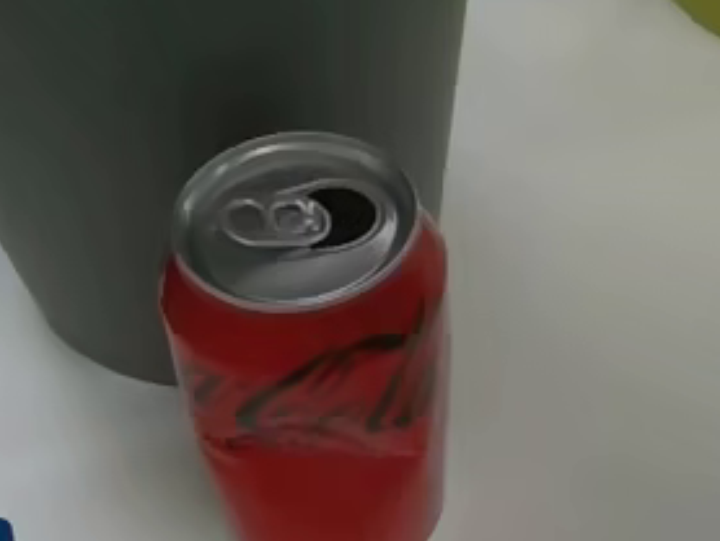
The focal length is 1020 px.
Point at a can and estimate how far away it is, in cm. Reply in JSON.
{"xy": [309, 322], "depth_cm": 20.6}
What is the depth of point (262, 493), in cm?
24.9
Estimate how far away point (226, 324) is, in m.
0.208
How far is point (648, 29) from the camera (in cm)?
48.3
